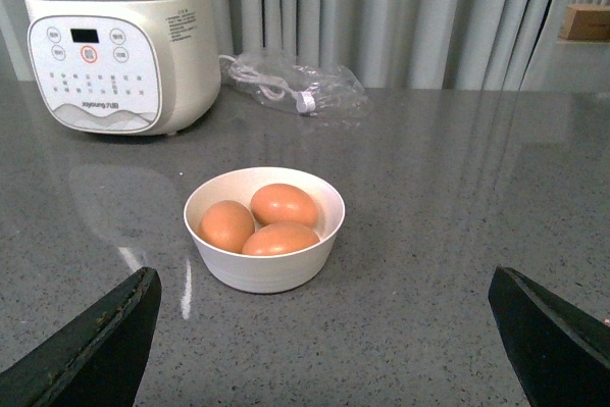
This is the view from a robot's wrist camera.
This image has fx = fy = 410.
Q1. Are the gripper fingertips closer than 8.9 centimetres to the white bowl seen at <248, 273>? (yes/no)
A1. No

Q2. i need the depth for the cream push-button appliance seen at <121, 35>
Round it.
A2. 43 centimetres

Q3. Approach-axis distance from fingertips to the topmost egg seen at <280, 202>, please. Round it.
A3. 20 centimetres

